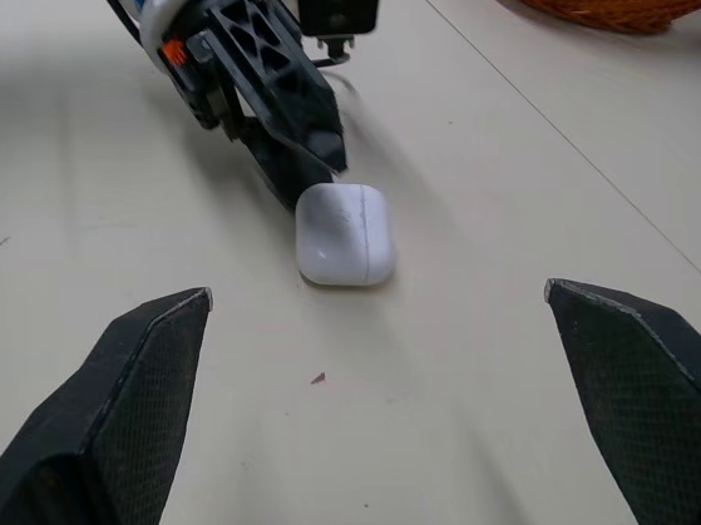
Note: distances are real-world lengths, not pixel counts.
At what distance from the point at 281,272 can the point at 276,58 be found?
0.091m

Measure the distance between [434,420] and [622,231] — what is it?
169 mm

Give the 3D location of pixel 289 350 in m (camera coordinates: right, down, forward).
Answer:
(-0.024, 0.035, 0.195)

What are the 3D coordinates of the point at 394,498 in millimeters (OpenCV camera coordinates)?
(15, 79, 165)

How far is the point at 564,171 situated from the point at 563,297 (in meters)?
0.233

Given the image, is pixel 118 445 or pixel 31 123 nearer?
pixel 118 445

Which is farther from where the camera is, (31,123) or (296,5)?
(31,123)

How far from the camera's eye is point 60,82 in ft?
0.943

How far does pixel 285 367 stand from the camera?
19.0 centimetres

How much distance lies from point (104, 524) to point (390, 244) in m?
0.177

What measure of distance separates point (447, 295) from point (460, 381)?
0.043m

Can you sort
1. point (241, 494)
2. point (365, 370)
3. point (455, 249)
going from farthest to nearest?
point (455, 249)
point (365, 370)
point (241, 494)

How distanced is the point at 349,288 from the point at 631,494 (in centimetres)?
15.2

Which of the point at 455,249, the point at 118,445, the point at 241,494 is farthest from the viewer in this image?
the point at 455,249

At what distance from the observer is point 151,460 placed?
7.2cm

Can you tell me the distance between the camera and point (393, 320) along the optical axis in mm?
212

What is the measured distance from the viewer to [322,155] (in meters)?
0.174

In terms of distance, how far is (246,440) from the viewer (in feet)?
0.554

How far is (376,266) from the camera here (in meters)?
0.220

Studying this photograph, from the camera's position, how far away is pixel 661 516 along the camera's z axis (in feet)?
0.232

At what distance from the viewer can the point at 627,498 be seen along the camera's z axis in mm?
79

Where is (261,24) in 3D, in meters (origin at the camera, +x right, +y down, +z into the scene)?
(-0.033, -0.089, 0.179)

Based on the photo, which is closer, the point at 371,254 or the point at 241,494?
the point at 241,494
